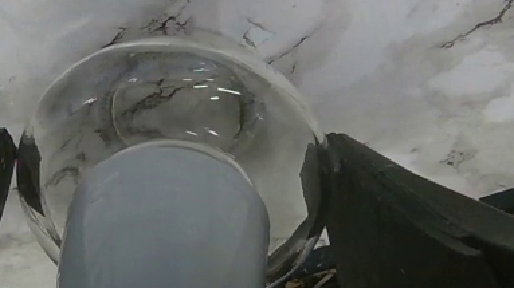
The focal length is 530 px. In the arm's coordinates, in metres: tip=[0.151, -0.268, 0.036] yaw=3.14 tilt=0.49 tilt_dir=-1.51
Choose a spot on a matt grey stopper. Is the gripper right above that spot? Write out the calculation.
Matt grey stopper: at (163, 277)
Going straight down, the gripper lands at: (166, 146)
Gap right in the picture: about 0.004 m
Gap up in the picture: about 0.011 m, ignoring height (the point only appears below the landing spot because of the viewpoint)
Picture right, in the arm's axes = (cos(yaw), sin(yaw)) = (cos(3.14), sin(3.14)) = (-1.000, 0.002)
Picture up, in the arm's axes = (-sin(yaw), cos(yaw)) = (-0.002, -1.000)
Move = gap right * picture right + gap up * picture up = 0.004 * (-1.000, 0.002) + 0.011 * (-0.002, -1.000) = (-0.004, -0.011) m
New position = tip + move = (0.151, -0.268) + (-0.004, -0.011) = (0.147, -0.279) m
Distance to move = sqrt((-0.004)^2 + (-0.011)^2) = 0.012 m
Lined up (within 0.02 m)? 0.012 < 0.02, so yes
